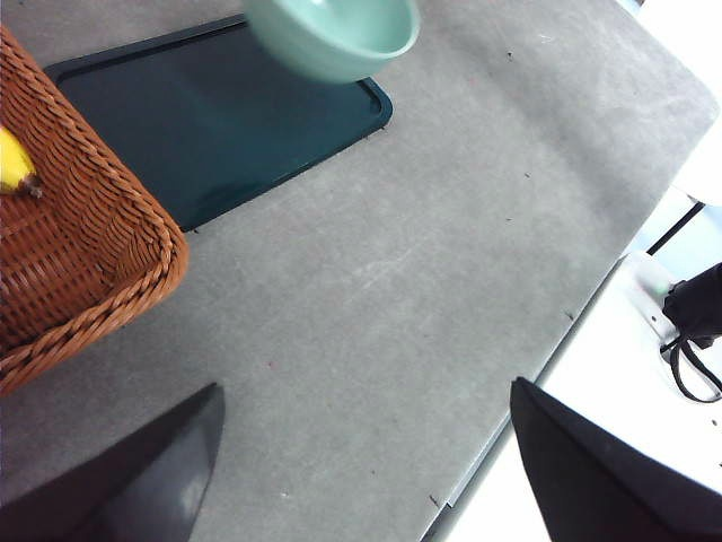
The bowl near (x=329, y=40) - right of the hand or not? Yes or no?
No
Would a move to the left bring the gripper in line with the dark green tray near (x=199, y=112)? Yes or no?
Yes
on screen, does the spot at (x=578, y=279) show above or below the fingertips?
Above
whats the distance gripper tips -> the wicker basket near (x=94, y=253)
26.6 centimetres
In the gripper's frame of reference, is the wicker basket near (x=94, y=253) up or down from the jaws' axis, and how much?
3.1 centimetres down
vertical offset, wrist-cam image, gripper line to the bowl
9.6 centimetres up
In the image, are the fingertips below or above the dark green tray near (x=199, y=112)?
Below
